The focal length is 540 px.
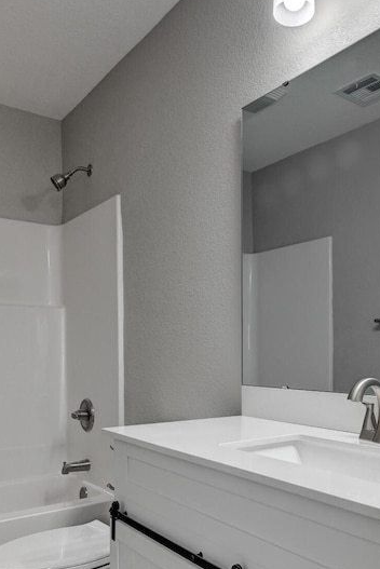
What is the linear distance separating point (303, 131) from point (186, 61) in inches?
29.8

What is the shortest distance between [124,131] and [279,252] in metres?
1.22

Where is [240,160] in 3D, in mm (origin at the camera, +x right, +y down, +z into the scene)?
(169, -395, 1839)

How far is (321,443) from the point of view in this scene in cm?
124

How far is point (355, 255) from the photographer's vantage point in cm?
141

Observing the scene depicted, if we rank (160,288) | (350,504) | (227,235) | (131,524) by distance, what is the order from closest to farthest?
1. (350,504)
2. (131,524)
3. (227,235)
4. (160,288)

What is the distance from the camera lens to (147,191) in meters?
2.36

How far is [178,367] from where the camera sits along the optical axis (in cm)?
206

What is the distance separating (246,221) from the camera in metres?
1.79

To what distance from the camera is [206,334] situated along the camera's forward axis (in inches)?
76.2

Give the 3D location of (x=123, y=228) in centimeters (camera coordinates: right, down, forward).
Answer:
(-29, -24, 254)

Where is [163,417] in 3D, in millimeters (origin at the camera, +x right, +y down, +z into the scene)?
(-105, 530, 2124)

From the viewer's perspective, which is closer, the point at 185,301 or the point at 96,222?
the point at 185,301

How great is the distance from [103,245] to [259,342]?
4.02 feet

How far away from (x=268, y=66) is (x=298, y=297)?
2.36ft

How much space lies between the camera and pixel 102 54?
8.62 ft

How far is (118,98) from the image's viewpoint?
8.75ft

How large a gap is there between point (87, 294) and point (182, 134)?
3.45 ft

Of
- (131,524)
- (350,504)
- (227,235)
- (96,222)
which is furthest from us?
(96,222)

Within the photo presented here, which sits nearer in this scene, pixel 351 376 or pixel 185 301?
pixel 351 376

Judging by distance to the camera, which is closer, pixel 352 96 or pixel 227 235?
pixel 352 96

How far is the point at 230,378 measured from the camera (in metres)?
1.81

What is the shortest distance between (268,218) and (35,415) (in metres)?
1.91
